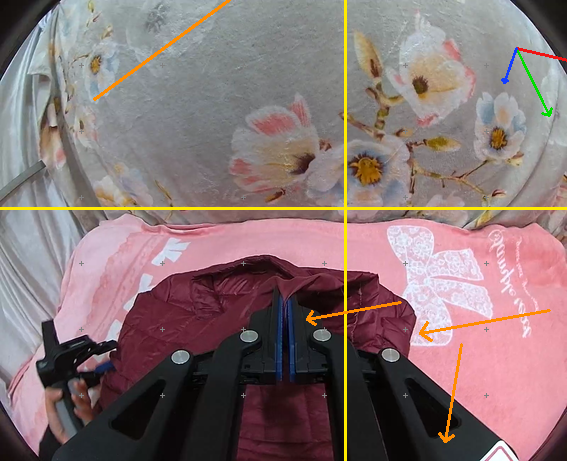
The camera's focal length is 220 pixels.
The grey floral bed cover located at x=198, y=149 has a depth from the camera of 37.7 cm.
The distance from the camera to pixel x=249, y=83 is 27.7 cm.
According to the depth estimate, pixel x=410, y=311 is 27.7 cm from the camera.
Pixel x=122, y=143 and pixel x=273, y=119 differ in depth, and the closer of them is pixel x=273, y=119.
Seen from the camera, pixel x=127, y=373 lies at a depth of 25.2 cm.
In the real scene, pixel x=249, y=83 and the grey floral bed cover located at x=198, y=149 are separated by 16.5 cm, point to point.
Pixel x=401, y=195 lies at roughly 40.7 cm from the camera.
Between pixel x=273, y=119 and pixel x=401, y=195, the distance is 29.6 cm.
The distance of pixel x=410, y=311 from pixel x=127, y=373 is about 48.1 cm.
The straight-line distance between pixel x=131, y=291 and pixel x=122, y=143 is 36.8 cm.
